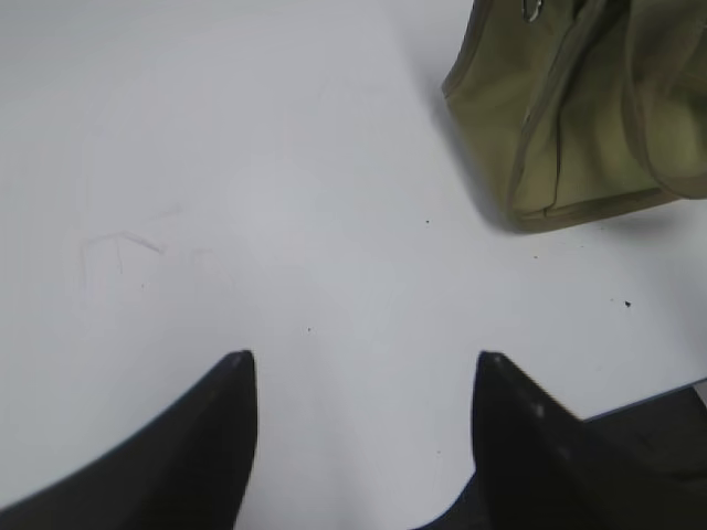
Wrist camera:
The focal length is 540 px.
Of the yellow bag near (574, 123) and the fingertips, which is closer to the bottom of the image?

The fingertips.

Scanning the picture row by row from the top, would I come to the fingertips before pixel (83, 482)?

Yes.

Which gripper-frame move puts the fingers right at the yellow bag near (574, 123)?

13.2cm right, 2.6cm up, 24.2cm forward.

